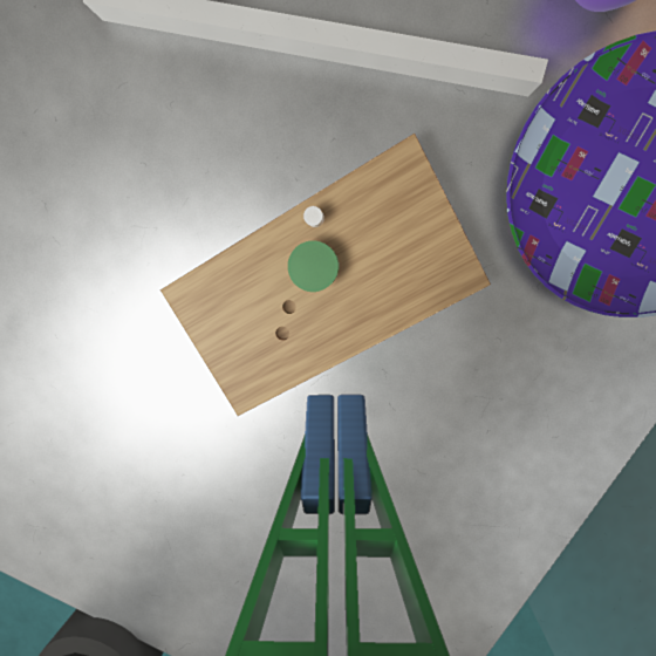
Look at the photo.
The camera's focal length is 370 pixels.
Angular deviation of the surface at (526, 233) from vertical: 68 deg
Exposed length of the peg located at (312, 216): 1.2 cm
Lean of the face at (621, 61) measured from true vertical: 68 deg
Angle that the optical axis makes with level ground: 79 deg
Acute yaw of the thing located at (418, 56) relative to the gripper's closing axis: 12 deg
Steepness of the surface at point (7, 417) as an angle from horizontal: 0 deg
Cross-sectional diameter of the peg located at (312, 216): 1.1 cm
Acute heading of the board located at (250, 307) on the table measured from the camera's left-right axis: 29 deg
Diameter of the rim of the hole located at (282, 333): 0.9 cm
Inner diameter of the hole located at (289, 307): 0.9 cm
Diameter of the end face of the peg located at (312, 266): 3.0 cm
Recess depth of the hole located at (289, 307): 0.6 cm
